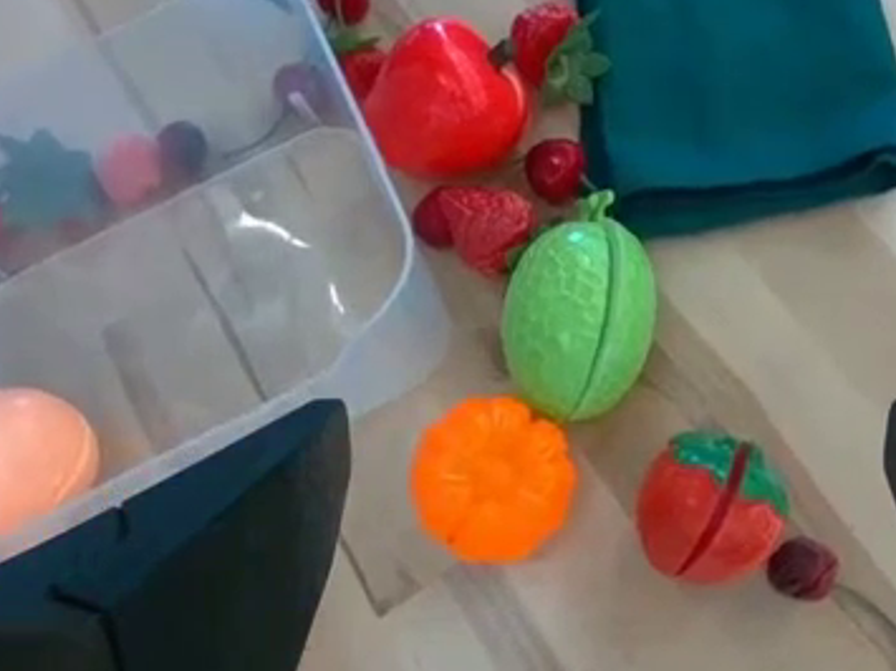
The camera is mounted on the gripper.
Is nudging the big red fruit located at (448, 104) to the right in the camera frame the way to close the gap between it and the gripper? Yes
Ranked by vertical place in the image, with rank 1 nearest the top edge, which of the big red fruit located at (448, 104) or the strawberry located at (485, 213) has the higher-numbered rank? The strawberry
